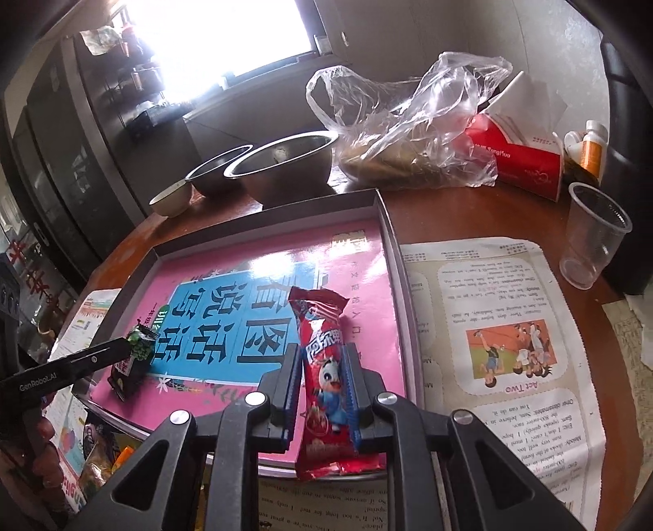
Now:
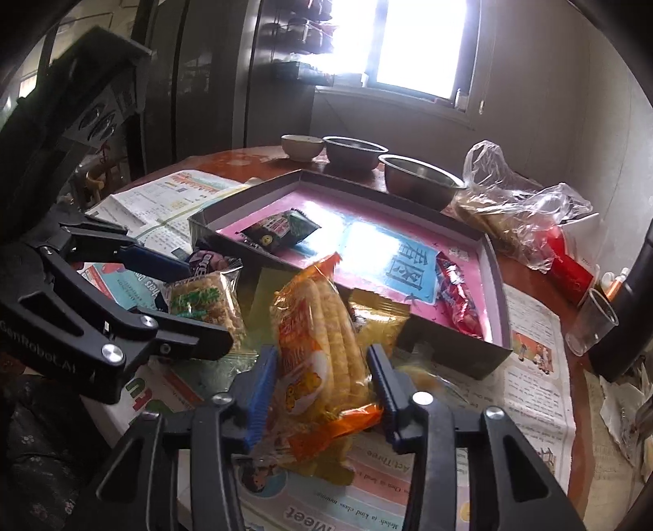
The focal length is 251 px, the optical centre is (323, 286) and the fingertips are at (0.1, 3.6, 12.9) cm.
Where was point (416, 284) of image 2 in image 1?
[278, 352]
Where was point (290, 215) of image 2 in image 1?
[128, 341]
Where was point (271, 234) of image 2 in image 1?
[120, 375]
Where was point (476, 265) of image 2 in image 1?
[380, 245]
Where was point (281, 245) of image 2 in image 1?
[140, 375]
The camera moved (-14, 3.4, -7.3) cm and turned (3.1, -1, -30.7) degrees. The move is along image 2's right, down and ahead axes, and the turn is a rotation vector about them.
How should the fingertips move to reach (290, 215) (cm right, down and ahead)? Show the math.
Same point in image 1: (128, 341)
Lens distortion: too large to triangulate
Estimated depth: about 24.8 cm
Right of the camera: about -3.4 cm
Down from the camera: about -7.2 cm
From the fingertips = (right, down, depth) - fingertips = (-3.4, -7.2, 24.8) - (0.1, 3.6, 12.9) = (-3.5, -10.8, 11.9) cm
Is that point where the fingertips would close? no
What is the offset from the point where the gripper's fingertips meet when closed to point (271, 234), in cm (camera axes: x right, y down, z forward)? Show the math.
Same point in image 1: (120, 375)
Lens distortion: too large to triangulate
Estimated depth: about 22.9 cm
Right of the camera: about -4.9 cm
Down from the camera: about -4.9 cm
From the fingertips = (right, down, depth) - fingertips = (-4.9, -4.9, 22.9) - (0.1, 3.6, 12.9) = (-5.0, -8.5, 10.0) cm
Is that point where the fingertips would close? no
